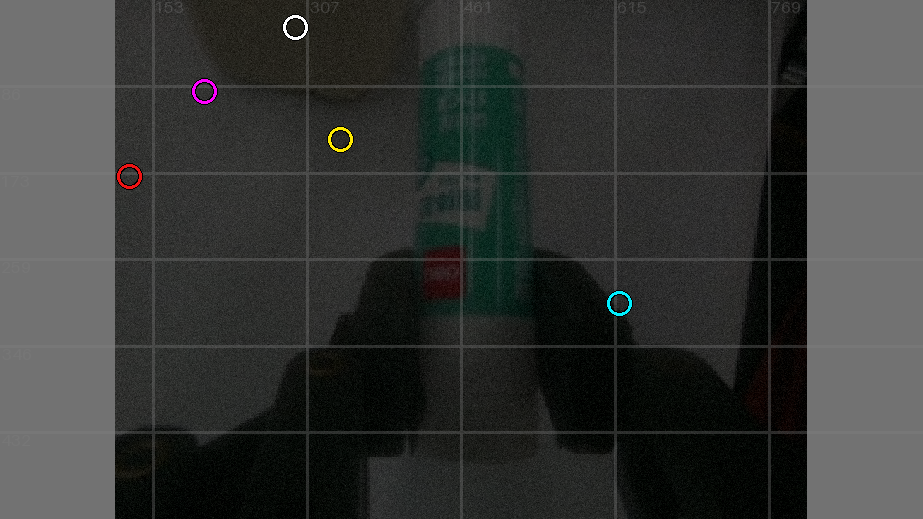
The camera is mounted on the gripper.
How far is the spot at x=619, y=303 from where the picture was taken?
7.7 inches.
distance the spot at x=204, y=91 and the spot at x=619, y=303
7.8 inches.
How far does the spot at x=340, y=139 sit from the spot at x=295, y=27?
1.9 inches.
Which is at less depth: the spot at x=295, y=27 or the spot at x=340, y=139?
The spot at x=295, y=27.
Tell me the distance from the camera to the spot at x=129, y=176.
7.0 inches.
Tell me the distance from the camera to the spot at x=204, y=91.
7.7 inches.
